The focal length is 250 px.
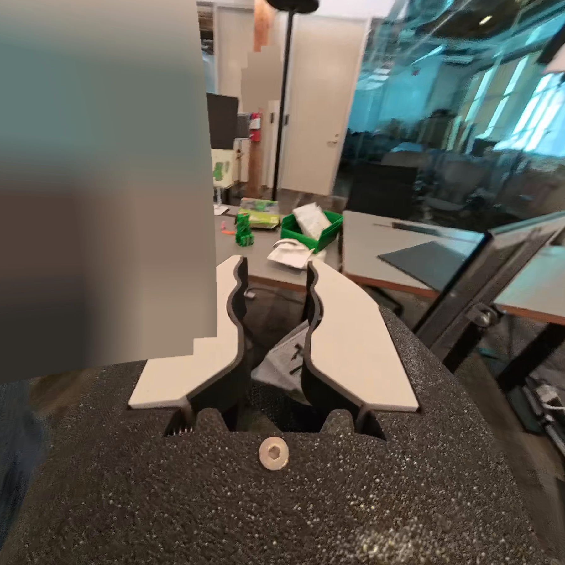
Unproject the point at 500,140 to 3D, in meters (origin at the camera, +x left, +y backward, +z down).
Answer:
(-3.057, -3.589, -1.981)

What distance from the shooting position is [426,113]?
151.59 inches

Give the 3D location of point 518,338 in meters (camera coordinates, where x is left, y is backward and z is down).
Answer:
(-1.722, -1.883, 0.414)

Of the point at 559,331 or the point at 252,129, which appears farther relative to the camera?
the point at 252,129

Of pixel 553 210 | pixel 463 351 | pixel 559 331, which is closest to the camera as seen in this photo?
pixel 463 351

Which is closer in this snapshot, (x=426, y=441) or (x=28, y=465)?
(x=426, y=441)

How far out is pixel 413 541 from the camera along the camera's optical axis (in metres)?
0.04

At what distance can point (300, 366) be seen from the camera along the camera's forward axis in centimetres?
105.3

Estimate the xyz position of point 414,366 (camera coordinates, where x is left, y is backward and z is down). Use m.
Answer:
(-0.037, -0.072, 0.024)

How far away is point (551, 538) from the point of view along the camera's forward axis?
3.148ft

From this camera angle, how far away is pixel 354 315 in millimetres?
89

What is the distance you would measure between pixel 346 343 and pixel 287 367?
3.251 ft

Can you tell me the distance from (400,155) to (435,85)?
1.54m

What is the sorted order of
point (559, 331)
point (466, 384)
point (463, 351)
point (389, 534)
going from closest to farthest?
point (389, 534) < point (463, 351) < point (559, 331) < point (466, 384)

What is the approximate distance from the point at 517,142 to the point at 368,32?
8.262 ft

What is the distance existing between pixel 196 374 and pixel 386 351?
5.5 centimetres

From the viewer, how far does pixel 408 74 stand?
364.1 centimetres

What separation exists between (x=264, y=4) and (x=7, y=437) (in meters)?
3.68

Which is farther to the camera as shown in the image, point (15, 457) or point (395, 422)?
point (15, 457)

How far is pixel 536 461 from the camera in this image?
118.0 cm

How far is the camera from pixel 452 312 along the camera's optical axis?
379mm

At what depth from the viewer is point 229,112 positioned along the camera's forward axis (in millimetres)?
1307

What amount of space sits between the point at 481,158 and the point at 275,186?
3074 millimetres
